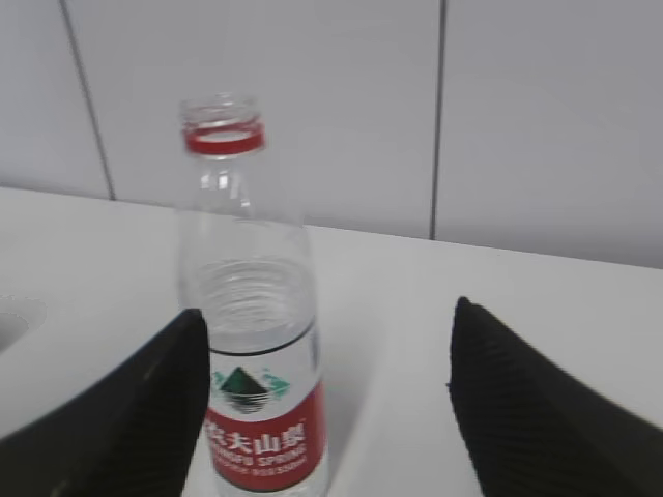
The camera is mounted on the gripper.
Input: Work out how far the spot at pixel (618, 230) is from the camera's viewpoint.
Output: about 51.2 cm
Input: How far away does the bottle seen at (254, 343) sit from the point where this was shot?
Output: about 21.7 cm
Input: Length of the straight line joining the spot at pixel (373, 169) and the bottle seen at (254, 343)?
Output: about 35.5 cm
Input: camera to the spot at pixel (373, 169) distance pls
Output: about 54.4 cm
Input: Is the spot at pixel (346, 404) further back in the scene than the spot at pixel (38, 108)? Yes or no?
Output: no
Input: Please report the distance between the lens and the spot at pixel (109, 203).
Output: about 66.1 cm
